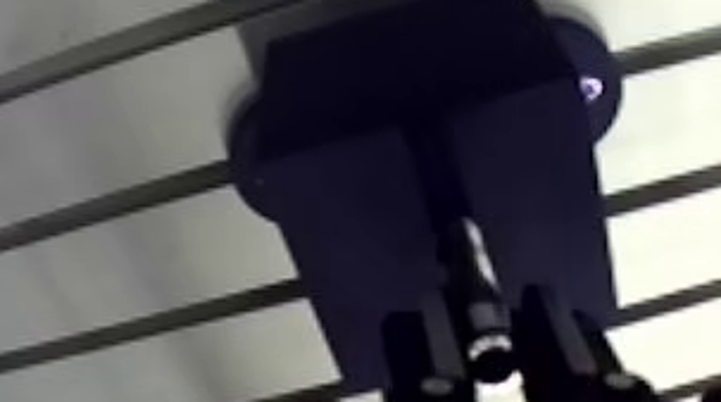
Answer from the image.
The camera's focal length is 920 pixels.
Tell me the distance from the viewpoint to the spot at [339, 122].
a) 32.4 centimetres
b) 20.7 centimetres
b
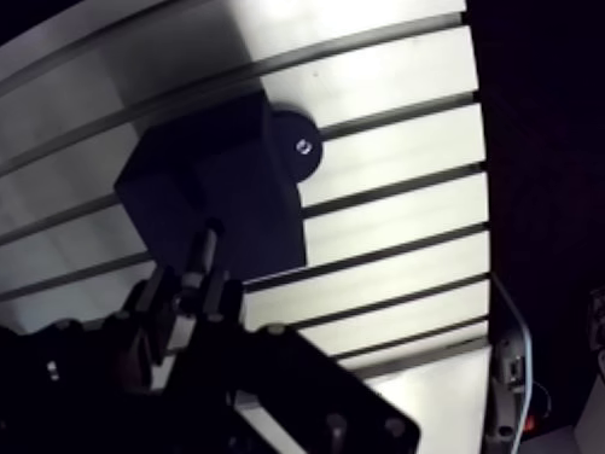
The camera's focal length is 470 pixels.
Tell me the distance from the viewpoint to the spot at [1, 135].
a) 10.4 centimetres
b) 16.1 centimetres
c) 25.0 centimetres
c
